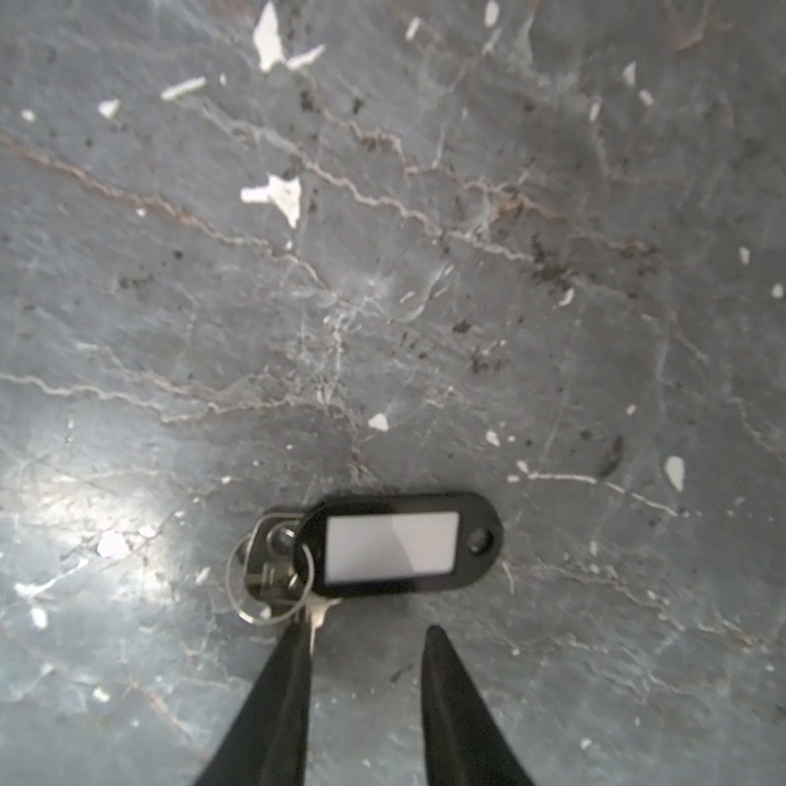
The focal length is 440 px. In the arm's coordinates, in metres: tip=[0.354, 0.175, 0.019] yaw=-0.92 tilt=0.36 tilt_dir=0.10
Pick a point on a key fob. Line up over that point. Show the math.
Key fob: at (417, 542)
Spot straight below the gripper: (368, 624)
Error right in the picture ≈ 0.012 m
Error up in the picture ≈ 0.019 m
Picture right, in the arm's axes = (cos(yaw), sin(yaw)) = (cos(-0.92), sin(-0.92)) = (0.606, -0.796)
Picture up, in the arm's axes = (-sin(yaw), cos(yaw)) = (0.796, 0.606)
Move = error right × picture right + error up × picture up = 0.012 × (0.606, -0.796) + 0.019 × (0.796, 0.606) = (0.022, 0.002) m
Target = tip + move = (0.354, 0.175) + (0.022, 0.002) = (0.376, 0.177) m
Distance to move = √(0.022² + 0.002²) = 0.022 m
Already lined up (within 0.02 m)? 0.022 ≥ 0.02, so no
